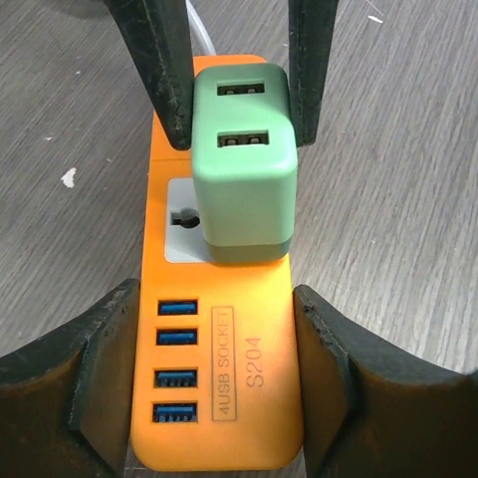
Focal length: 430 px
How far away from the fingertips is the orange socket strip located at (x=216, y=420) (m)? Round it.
0.04

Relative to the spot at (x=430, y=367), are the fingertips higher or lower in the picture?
higher

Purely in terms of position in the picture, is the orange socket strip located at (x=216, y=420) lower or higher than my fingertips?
lower

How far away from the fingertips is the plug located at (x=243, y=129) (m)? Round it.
0.06

